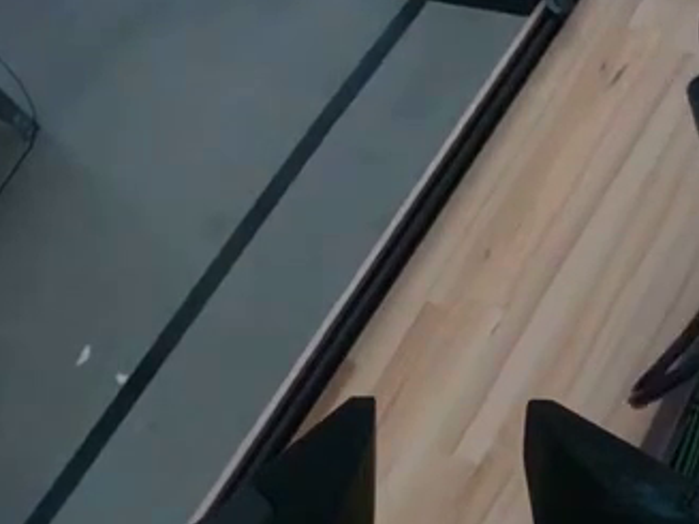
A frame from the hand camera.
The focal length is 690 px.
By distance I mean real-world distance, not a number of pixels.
- how far between pixel x=646, y=471 and pixel x=195, y=259
Round it.
- 2.1 meters
- Who's farther from the camera here, pixel x=558, y=364 or pixel x=125, y=409?
- Pixel x=125, y=409
- Can you tell how far pixel x=195, y=259 is from the camera? Round it.
- 2.1 meters
- Which lies at the greater depth: pixel x=646, y=471 or pixel x=499, y=251?
- Pixel x=499, y=251
- ok so pixel x=195, y=351 and pixel x=1, y=368, which one is further away from the camera in this shot
- Pixel x=1, y=368
- Distance from pixel x=125, y=409 to pixel x=558, y=364? Round it.
- 1.6 meters
